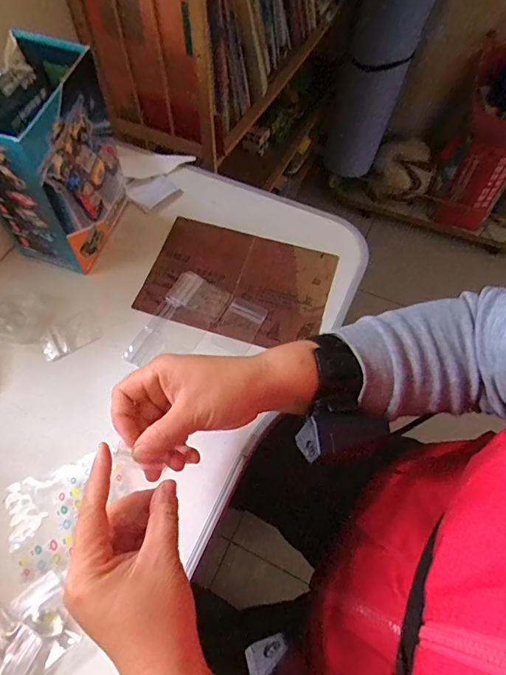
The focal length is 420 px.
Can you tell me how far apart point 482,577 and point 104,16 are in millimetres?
781

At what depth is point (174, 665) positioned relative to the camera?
0.226 meters

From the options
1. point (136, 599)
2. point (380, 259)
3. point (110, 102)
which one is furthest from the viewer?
point (380, 259)

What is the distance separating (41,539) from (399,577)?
29.1cm

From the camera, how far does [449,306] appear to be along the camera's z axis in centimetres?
36.3

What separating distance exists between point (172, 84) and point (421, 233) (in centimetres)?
112.7

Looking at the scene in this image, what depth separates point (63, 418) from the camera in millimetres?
386

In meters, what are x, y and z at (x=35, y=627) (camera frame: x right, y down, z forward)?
(-0.162, 0.215, 0.304)

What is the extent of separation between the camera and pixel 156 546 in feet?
0.845

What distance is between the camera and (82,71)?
347 millimetres

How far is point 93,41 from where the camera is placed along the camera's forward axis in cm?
63.7

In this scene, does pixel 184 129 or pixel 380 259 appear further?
pixel 380 259

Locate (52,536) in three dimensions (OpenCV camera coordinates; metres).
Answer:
(-0.164, 0.162, 0.334)

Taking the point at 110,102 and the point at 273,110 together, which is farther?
the point at 273,110

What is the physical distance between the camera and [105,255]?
18.58 inches

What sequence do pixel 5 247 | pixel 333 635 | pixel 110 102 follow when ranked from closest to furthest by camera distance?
pixel 333 635 < pixel 5 247 < pixel 110 102

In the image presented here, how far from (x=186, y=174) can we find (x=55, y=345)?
269 mm

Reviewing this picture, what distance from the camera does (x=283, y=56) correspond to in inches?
37.17

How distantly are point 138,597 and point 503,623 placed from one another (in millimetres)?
183

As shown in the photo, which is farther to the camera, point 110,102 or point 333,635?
point 110,102

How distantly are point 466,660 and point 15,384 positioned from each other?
1.308 feet

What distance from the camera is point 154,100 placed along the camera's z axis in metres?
0.687

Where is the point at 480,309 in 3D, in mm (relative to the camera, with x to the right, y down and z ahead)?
(183, -24, 352)
